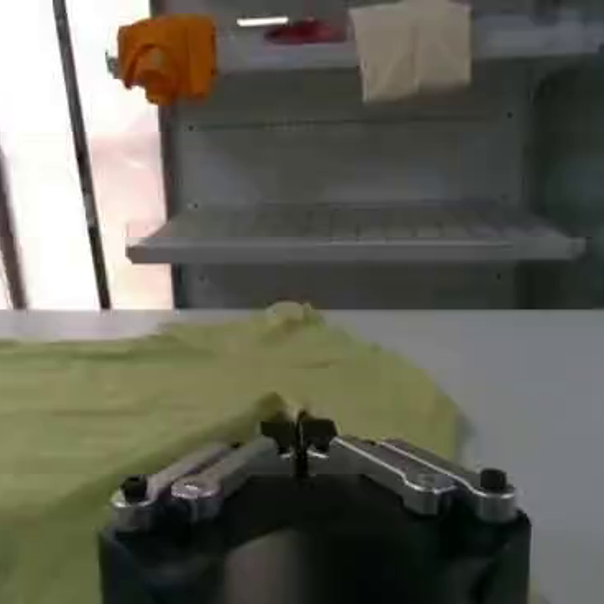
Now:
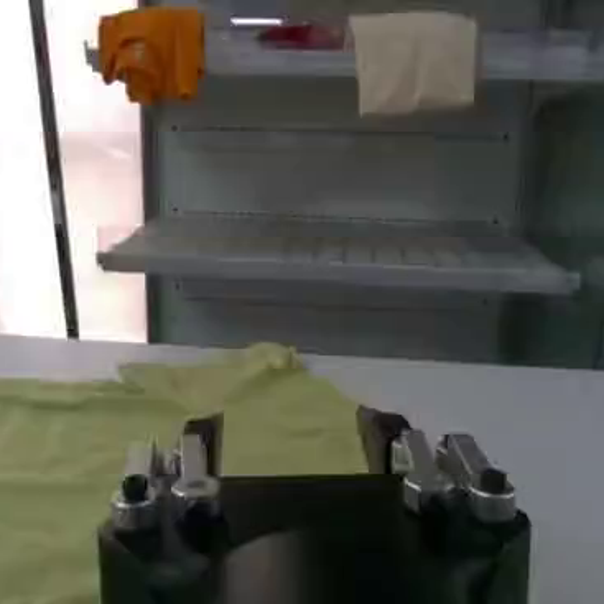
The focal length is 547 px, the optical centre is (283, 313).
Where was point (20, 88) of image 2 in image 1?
[44, 101]
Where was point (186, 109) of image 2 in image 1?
[202, 108]
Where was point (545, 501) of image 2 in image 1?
[527, 403]
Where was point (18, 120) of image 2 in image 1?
[44, 132]
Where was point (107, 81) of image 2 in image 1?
[128, 86]
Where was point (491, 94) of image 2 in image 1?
[488, 73]
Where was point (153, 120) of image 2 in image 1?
[170, 122]
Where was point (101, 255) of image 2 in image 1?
[130, 249]
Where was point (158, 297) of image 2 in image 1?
[184, 286]
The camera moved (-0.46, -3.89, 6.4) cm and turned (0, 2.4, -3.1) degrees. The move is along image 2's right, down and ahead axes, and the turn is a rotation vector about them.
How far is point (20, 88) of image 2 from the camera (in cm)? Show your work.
Match in image 1: (44, 101)
Lens distortion: small
Corrected for the turn = (44, 101) rotated by (0, -2.4, 3.1) degrees = (28, 83)
Parallax in x = 28 - 20 = 8 px, too small to triangulate
Depth ≈ 155.2 cm
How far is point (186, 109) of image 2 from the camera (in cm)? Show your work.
Match in image 1: (202, 108)
Lens distortion: small
Corrected for the turn = (202, 108) rotated by (0, -2.4, 3.1) degrees = (190, 102)
Parallax in y = 102 - 109 = -7 px, too small to triangulate
Depth ≈ 129.4 cm
